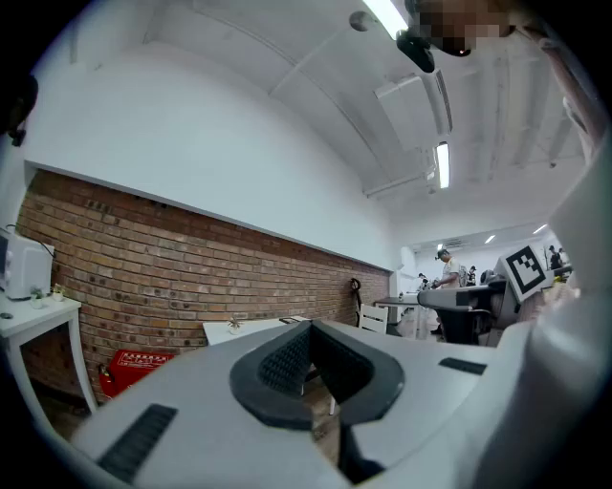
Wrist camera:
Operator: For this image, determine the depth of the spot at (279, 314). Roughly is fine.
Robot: 1.1 metres
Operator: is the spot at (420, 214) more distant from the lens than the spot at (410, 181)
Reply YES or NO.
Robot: YES
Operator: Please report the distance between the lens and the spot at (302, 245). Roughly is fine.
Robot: 1.4 metres
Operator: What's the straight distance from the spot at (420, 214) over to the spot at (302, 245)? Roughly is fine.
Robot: 3.6 metres
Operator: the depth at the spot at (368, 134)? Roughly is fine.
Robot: 1.8 metres
